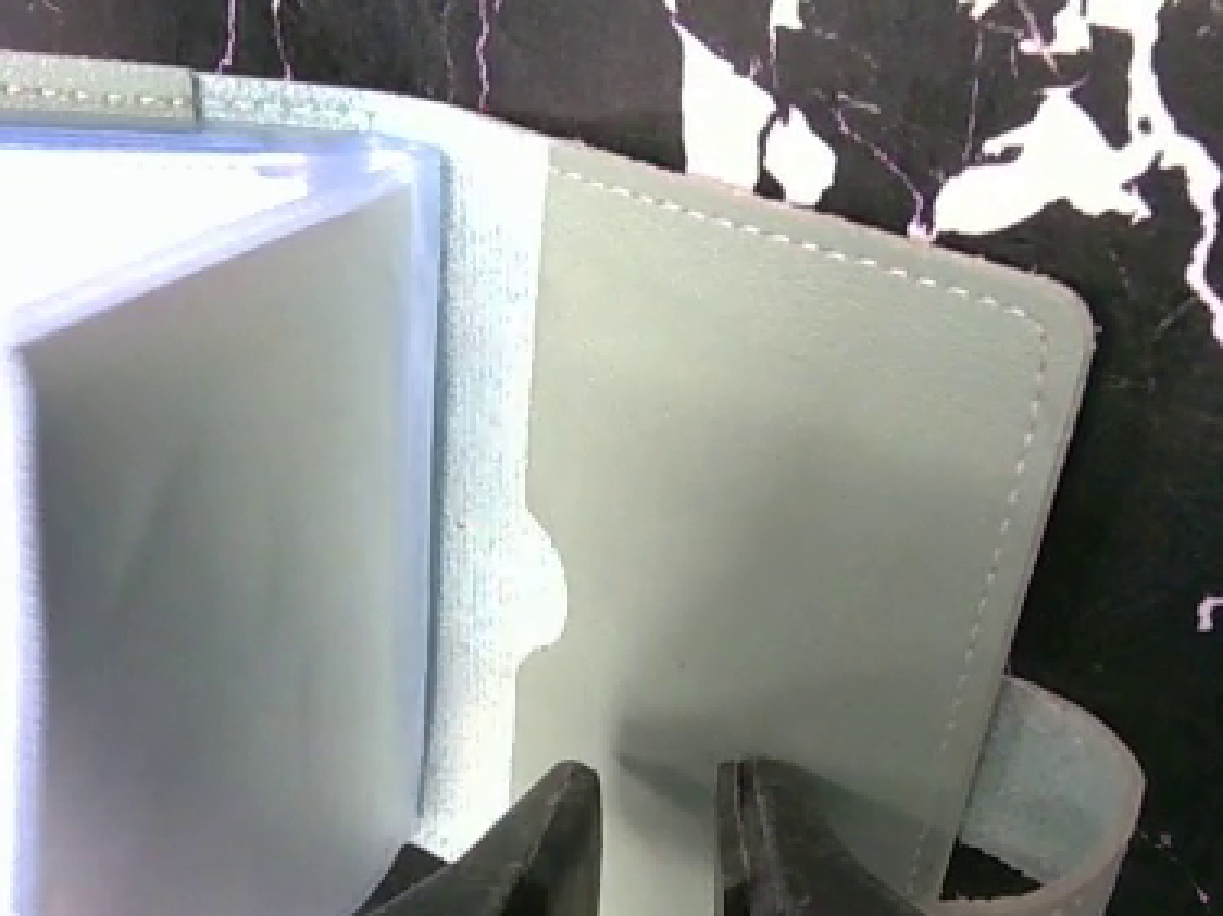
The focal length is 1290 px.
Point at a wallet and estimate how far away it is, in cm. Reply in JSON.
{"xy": [386, 454], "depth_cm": 14.7}
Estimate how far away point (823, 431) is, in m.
0.133
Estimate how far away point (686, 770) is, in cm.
16.0
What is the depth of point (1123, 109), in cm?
10.7
